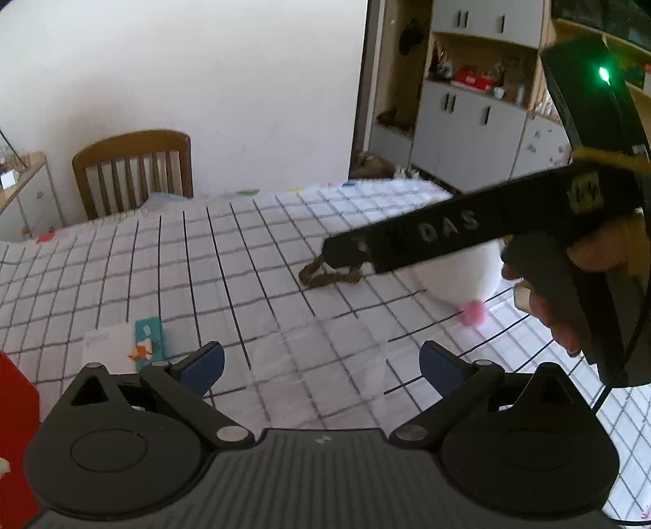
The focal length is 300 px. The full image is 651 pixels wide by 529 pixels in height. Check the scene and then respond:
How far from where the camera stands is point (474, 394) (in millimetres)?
71

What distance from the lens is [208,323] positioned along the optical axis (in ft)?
0.91

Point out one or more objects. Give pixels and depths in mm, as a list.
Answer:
- scrunchie [325, 279]: 338 mm
- white plush [459, 277]: 288 mm
- pink pom [474, 315]: 289 mm

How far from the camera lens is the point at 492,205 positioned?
9.9 cm

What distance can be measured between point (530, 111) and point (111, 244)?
2.18m

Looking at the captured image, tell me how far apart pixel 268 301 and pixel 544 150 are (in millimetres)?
1988

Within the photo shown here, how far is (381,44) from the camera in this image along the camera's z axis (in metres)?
2.31

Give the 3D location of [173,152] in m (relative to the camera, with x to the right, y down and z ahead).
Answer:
(-0.489, -0.386, 0.862)

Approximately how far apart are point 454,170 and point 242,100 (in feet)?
5.86

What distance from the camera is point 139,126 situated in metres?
0.84

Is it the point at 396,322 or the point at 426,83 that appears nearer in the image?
the point at 396,322

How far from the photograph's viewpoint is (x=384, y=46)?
233.9 centimetres

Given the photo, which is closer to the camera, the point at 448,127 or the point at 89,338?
the point at 89,338

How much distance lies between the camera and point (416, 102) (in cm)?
246.9

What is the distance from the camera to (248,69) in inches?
35.65

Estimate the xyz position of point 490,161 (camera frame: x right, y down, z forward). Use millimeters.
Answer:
(1194, -772, 1827)

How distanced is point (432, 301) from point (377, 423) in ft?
0.54

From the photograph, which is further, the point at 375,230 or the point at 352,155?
the point at 352,155
